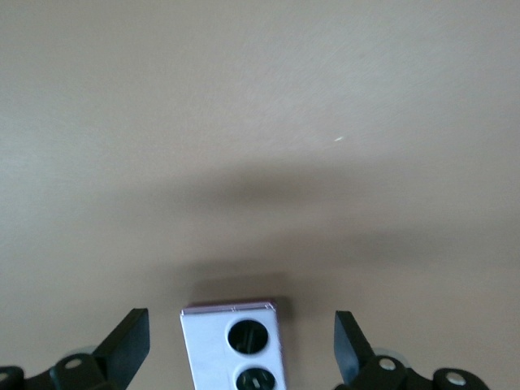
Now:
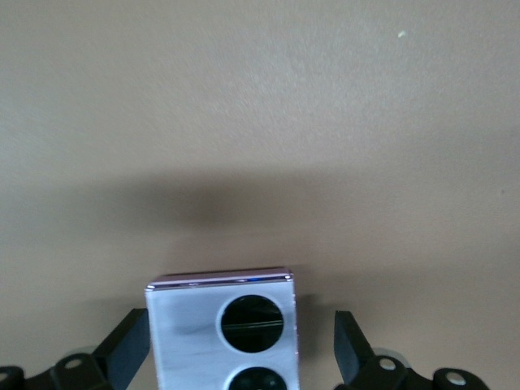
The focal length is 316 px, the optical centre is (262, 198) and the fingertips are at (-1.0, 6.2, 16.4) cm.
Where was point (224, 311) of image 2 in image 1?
[229, 330]
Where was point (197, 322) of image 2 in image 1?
[212, 337]
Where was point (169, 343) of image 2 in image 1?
[195, 350]
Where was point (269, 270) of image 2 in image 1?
[260, 302]
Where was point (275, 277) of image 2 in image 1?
[263, 307]
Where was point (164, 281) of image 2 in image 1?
[191, 308]
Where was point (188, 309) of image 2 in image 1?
[206, 328]
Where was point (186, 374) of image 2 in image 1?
[207, 371]
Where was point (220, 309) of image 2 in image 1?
[227, 328]
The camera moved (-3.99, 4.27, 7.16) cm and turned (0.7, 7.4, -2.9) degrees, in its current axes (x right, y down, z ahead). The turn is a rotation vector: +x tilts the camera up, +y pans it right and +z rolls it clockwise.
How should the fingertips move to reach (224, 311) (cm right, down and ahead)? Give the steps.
Same point in image 1: (229, 330)
Lens distortion: small
With the camera's turn undone = (229, 330) rotated by (-0.7, -7.4, 2.9) degrees = (180, 335)
Parallax in x = 180 - 224 = -44 px
Pixels from centre = 180 - 262 = -82 px
Depth = (focal length * move right - pixels from centre * move ahead) / parallax = (316 * (-3.99) - (-82) * 7.16) / (-44) = (-1260.84 - (-587.12)) / (-44) = -673.72 / (-44) = 15.3 cm
Right of the camera = (x - centre x) * depth / focal length = (224 - 262) * 15.3 / 316 = -1.8 cm
Down from the camera = (y - centre y) * depth / focal length = (311 - 198) * 15.3 / 316 = 5.5 cm
From the fingertips = (right, down, depth) - fingertips = (-1.8, 5.5, 15.3) - (-1.0, 6.2, 16.4) = (-0.8, -0.7, -1.1) cm
Would closing now pinch that exact spot? yes
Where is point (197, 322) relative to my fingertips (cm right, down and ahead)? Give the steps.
Same point in image 1: (212, 337)
Lens distortion: small
With the camera's turn undone = (212, 337) rotated by (-0.7, -7.4, 2.9) degrees = (161, 342)
Parallax in x = 161 - 197 = -36 px
Pixels from centre = 161 - 262 = -101 px
Depth = (focal length * move right - pixels from centre * move ahead) / parallax = (316 * (-3.99) - (-101) * 7.16) / (-36) = (-1260.84 - (-723.16)) / (-36) = -537.68 / (-36) = 14.9 cm
Right of the camera = (x - centre x) * depth / focal length = (197 - 262) * 14.9 / 316 = -3.1 cm
Down from the camera = (y - centre y) * depth / focal length = (322 - 198) * 14.9 / 316 = 5.8 cm
From the fingertips = (right, down, depth) - fingertips = (-3.1, 5.8, 14.9) - (-1.0, 6.2, 16.4) = (-2.1, -0.4, -1.5) cm
Would closing now pinch that exact spot? maybe
